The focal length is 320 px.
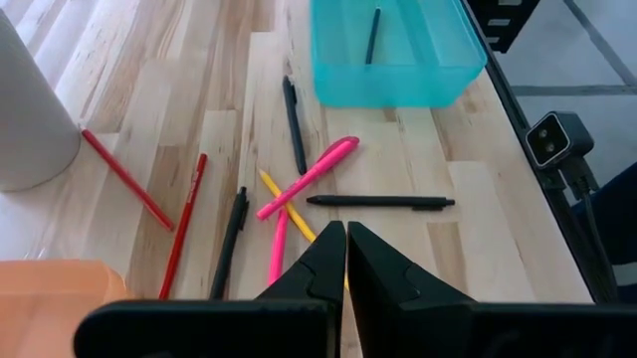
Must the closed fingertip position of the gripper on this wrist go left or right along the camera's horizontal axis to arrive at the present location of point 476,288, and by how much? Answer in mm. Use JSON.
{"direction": "right", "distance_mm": 127}

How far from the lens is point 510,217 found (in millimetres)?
319

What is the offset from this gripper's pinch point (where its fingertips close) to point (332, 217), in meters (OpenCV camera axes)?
(0.002, 0.015, 0.201)

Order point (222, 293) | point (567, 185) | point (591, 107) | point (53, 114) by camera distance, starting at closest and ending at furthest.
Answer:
point (222, 293) → point (53, 114) → point (567, 185) → point (591, 107)

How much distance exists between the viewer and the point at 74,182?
0.32 m

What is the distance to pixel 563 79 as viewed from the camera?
5.641ft

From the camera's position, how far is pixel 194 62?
1.341 feet

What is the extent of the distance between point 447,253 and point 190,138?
0.939ft

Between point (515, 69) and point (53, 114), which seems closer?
point (53, 114)

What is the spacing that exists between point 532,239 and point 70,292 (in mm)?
411

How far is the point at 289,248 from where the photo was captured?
293 mm

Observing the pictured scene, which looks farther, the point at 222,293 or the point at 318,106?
the point at 318,106

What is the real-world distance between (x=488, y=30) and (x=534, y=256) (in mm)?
565

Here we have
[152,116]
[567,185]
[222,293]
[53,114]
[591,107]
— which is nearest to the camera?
[222,293]

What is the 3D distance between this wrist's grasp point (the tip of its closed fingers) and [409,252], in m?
0.20

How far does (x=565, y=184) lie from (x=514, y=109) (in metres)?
0.12

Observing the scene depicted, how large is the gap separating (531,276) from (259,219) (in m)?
0.26

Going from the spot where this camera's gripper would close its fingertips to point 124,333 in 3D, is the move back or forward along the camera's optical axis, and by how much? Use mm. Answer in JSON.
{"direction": "back", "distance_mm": 74}

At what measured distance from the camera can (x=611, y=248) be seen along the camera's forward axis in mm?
311

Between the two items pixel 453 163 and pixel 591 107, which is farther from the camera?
pixel 591 107

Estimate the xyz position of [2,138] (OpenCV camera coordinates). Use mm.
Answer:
(-255, -35, 256)

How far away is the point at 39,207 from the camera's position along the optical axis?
30.0 centimetres

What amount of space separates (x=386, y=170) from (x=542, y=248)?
16.5cm

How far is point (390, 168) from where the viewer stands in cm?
34.1

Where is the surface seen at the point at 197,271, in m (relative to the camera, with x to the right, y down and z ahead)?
(-0.107, 0.078, 0.278)

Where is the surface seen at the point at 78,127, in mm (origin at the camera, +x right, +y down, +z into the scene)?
(-263, -59, 346)

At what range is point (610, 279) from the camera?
0.29 meters
